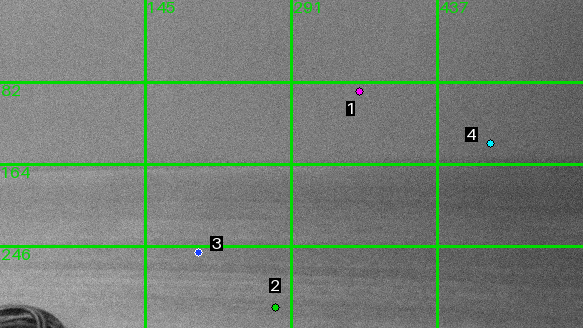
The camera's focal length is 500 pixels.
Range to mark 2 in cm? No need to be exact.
approx. 39 cm
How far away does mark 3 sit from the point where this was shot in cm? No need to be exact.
approx. 47 cm
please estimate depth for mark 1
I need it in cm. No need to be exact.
approx. 59 cm
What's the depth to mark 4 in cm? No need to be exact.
approx. 60 cm
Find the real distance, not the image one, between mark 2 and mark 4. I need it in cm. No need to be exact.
approx. 36 cm
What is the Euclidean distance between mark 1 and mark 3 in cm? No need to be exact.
approx. 27 cm
